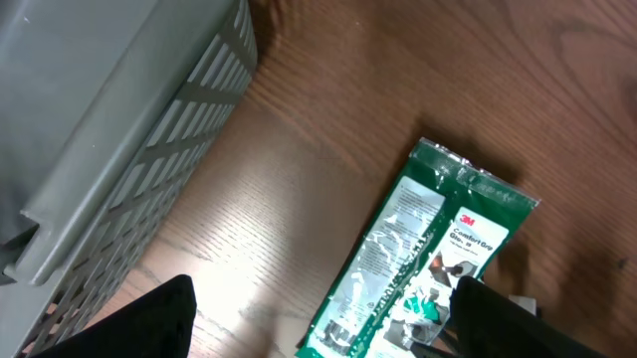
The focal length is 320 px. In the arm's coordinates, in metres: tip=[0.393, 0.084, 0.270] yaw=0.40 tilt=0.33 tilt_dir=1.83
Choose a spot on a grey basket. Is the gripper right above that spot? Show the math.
Grey basket: pixel (166, 98)
Where the gripper would land: (308, 176)
Gap right in the image ≈ -0.054 m
Gap up in the image ≈ 0.059 m
Image right, in the arm's axes = (cos(yaw), sin(yaw)) = (cos(0.40), sin(0.40)) = (0.921, 0.389)
Image up, in the arm's axes = (-sin(yaw), cos(yaw)) = (-0.389, 0.921)
Move = gap right × image right + gap up × image up = -0.054 × (0.921, 0.389) + 0.059 × (-0.389, 0.921) = (-0.073, 0.033) m
Goal = tip + move = (0.393, 0.084) + (-0.073, 0.033) = (0.320, 0.117) m
Distance to move = √((-0.073)² + 0.033²) = 0.080 m
Lined up (within 0.02 m)? 0.080 ≥ 0.02, so no
